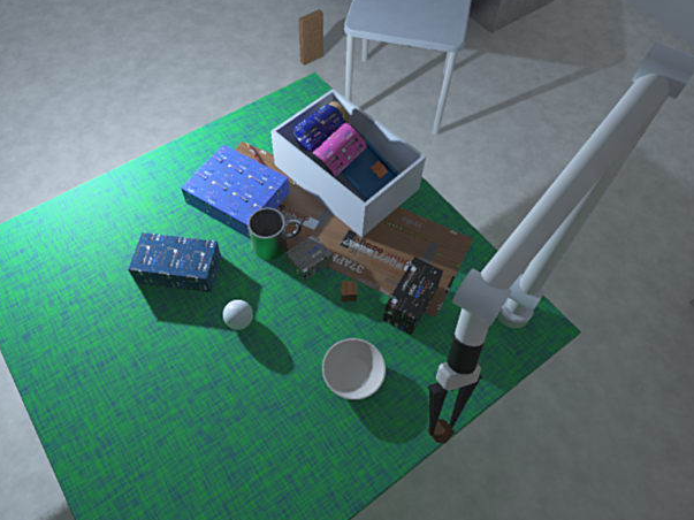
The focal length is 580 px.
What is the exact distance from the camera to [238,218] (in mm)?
1264

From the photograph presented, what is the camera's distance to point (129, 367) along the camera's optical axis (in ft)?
3.759

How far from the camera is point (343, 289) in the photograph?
121.4cm

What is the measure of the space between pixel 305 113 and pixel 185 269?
1.546 ft

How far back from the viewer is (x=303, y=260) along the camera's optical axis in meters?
1.240

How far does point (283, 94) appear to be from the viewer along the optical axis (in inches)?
60.87

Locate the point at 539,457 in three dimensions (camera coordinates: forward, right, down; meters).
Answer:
(1.771, 0.577, 0.592)

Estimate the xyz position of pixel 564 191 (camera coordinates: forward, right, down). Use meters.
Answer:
(0.750, 0.281, -0.089)

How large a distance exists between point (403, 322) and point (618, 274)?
1.274 m

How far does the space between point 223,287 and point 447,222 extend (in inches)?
20.93

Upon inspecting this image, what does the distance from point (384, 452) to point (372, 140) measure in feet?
2.363

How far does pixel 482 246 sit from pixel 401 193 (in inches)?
8.70

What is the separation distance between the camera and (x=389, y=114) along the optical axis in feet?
8.125

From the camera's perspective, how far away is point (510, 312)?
1.197 metres

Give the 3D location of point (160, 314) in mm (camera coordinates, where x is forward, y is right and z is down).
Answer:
(1206, -392, 114)

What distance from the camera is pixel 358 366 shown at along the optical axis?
115.9 centimetres

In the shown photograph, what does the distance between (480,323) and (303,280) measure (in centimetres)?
54.3

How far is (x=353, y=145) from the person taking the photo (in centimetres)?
127.5
